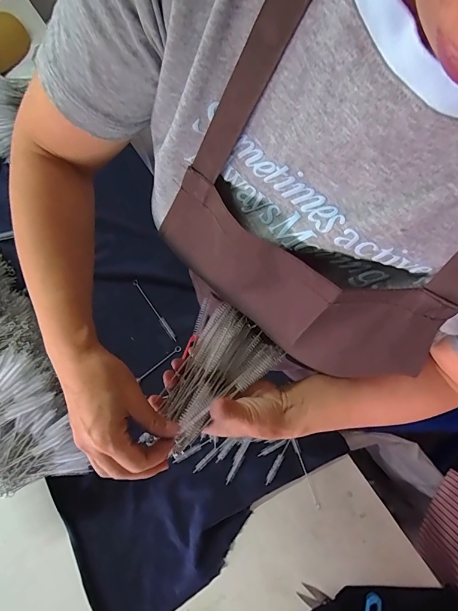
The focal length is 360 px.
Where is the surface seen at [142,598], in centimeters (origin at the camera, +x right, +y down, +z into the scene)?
(-13.7, 46.3, 54.3)

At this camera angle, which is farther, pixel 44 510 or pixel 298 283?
pixel 44 510

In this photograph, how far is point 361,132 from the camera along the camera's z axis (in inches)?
7.19

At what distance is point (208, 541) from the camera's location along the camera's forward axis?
1.834ft

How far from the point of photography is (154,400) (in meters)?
0.362

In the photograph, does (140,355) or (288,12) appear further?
(140,355)

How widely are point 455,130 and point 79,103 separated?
0.763ft

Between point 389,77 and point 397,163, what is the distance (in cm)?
3.9

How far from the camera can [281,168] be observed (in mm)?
221

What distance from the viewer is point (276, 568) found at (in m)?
0.559

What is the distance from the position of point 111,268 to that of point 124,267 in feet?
0.082

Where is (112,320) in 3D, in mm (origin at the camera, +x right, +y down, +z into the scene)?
(-221, 30, 673)

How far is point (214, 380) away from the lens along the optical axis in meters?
0.360

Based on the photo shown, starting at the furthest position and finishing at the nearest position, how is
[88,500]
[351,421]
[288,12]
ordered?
[88,500] > [351,421] > [288,12]

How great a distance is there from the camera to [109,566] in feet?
1.816

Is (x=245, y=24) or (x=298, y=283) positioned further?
(x=298, y=283)

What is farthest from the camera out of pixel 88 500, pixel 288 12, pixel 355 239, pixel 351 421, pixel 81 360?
pixel 88 500

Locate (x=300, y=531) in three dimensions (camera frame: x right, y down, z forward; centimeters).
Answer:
(11.5, 36.9, 57.6)

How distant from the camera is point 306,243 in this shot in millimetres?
233

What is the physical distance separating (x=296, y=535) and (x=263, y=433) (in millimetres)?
328

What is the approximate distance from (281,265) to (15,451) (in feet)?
1.608

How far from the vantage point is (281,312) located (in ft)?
0.913

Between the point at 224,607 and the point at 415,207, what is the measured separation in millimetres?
632
